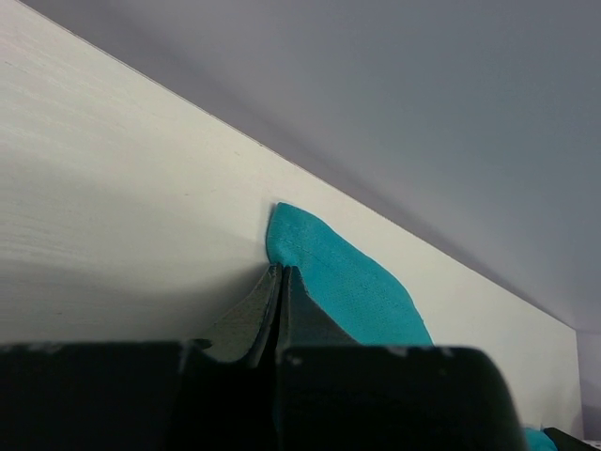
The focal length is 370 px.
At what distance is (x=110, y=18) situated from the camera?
107 mm

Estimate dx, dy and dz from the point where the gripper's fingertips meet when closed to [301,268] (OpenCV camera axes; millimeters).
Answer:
(6, 0, 13)

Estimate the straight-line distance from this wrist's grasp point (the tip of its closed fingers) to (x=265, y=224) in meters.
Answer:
0.022

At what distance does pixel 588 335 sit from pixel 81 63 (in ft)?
2.973

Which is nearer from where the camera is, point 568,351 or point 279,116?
point 279,116

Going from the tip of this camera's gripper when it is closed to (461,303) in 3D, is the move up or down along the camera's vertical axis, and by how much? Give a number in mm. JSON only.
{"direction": "down", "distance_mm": 42}

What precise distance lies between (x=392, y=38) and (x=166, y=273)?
3.91 inches

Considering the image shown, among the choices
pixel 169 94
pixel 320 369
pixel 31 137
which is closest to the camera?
pixel 320 369

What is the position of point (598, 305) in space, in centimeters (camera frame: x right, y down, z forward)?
(36.9, 9.4, 44.9)

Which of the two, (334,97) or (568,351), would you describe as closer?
(334,97)

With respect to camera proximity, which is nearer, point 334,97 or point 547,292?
point 334,97

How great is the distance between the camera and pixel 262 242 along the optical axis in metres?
0.151

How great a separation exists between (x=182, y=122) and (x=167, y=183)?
0.077 feet

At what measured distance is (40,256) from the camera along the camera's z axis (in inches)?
3.78

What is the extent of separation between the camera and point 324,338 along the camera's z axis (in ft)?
0.254

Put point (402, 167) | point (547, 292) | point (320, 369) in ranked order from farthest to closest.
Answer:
1. point (547, 292)
2. point (402, 167)
3. point (320, 369)

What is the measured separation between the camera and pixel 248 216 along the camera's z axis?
147 millimetres

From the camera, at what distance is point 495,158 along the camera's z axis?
16.1 centimetres

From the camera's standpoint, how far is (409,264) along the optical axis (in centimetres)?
24.0

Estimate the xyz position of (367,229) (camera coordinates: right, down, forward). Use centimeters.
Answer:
(3.9, 0.0, 20.8)

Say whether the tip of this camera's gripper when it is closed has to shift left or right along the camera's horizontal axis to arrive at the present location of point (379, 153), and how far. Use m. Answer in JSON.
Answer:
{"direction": "right", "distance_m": 0.041}

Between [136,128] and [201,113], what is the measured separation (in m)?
0.027

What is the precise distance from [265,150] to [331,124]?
0.030m

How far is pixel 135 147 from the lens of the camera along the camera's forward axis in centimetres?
11.7

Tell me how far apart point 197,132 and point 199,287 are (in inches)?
2.18

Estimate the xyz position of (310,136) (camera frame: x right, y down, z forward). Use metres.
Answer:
(0.005, -0.039, 0.156)

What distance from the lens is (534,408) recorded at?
0.429 metres
